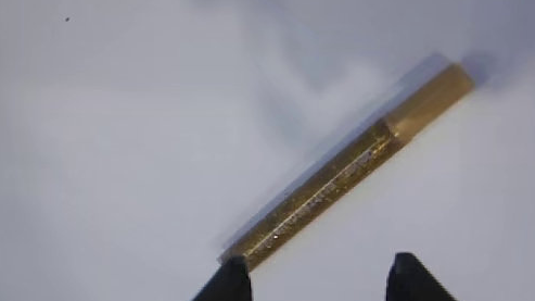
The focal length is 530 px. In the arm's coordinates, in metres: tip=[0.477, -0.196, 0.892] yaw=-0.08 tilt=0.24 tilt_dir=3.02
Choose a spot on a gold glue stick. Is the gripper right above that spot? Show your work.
Gold glue stick: pixel (346, 168)
Where the gripper would land: (369, 126)
Error right in the image ≈ -0.008 m
Error up in the image ≈ -0.016 m
Image right, in the arm's axes = (cos(yaw), sin(yaw)) = (cos(-0.08), sin(-0.08)) = (0.997, -0.080)
Image up, in the arm's axes = (-sin(yaw), cos(yaw)) = (0.080, 0.997)
Move = error right · image right + error up · image up = -0.008 · (0.997, -0.080) + (-0.016) · (0.080, 0.997) = (-0.009, -0.015) m
Target = tip + move = (0.477, -0.196) + (-0.009, -0.015) = (0.468, -0.211) m
Length of the move = √((-0.009)² + (-0.015)²) = 0.017 m
Lined up (within 0.02 m)? 0.017 < 0.02, so yes
